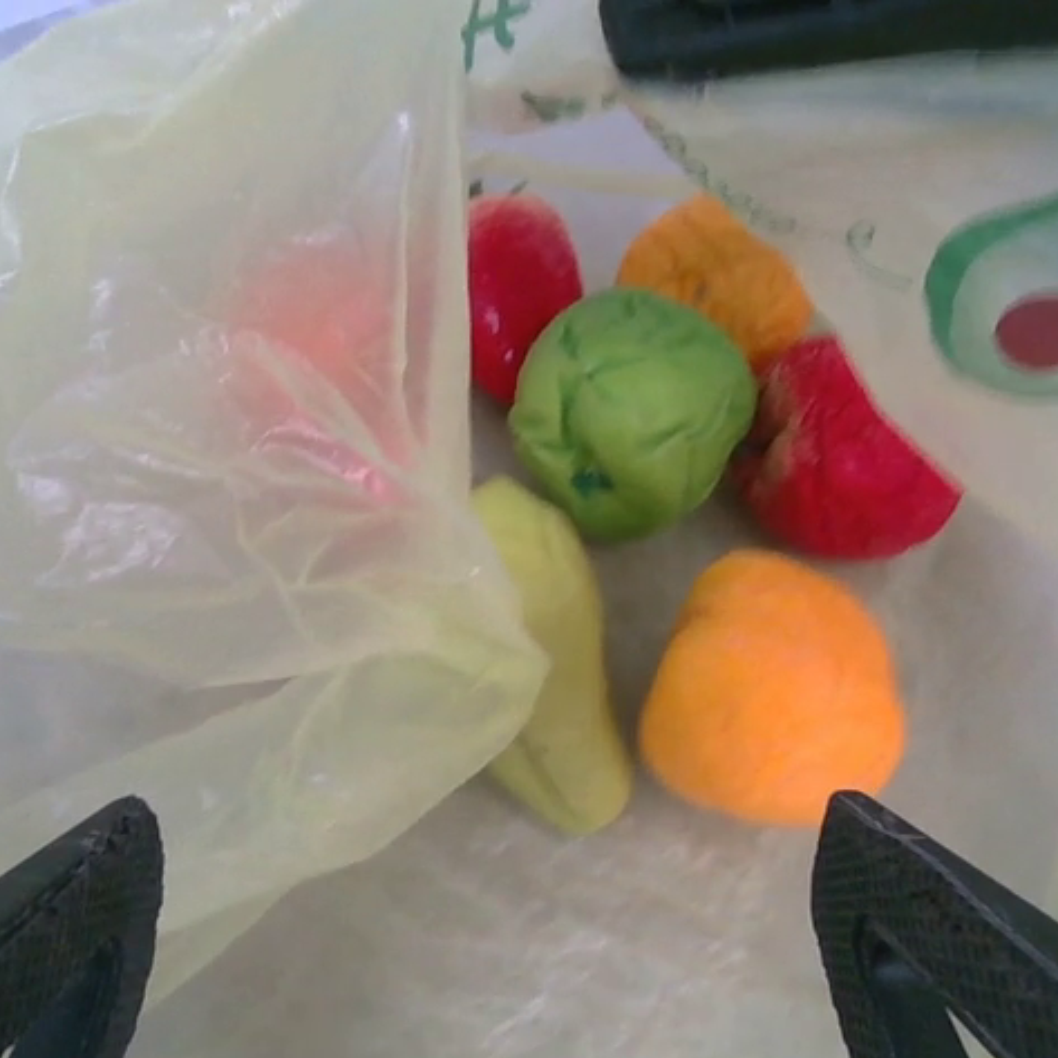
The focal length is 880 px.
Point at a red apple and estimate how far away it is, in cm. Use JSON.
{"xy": [833, 482], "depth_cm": 25.1}
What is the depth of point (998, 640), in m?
0.266
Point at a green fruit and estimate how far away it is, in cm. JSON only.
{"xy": [636, 403], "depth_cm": 23.8}
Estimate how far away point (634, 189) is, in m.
0.382
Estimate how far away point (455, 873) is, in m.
0.224
